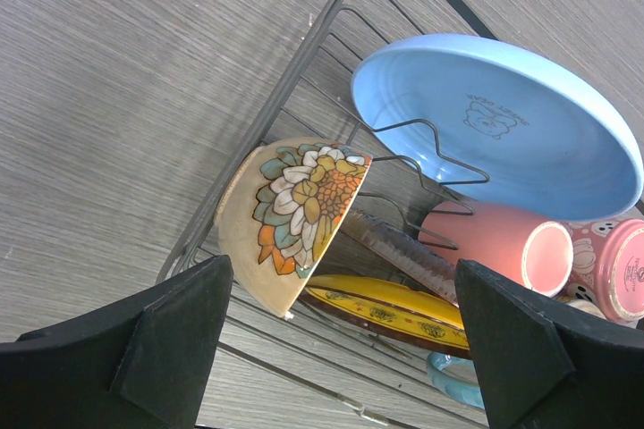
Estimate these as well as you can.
If horizontal pixel positions are counted from the image's right edge, is the speckled pink mug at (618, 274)'s value smaller or larger than the gripper's?
Smaller.
If the gripper swept sideways toward the speckled pink mug, which of its sides, left or right, would the gripper reach first, as seen from the camera?
Left.
If the robot grabbed at the view's centre and missed the light blue plate at (529, 125), on which side of the light blue plate at (529, 125) did that attempt land, left or right?
Left.
Viewed in portrait after a clockwise quarter-turn, does the light blue plate at (529, 125) lie toward the bottom or top?
Bottom.
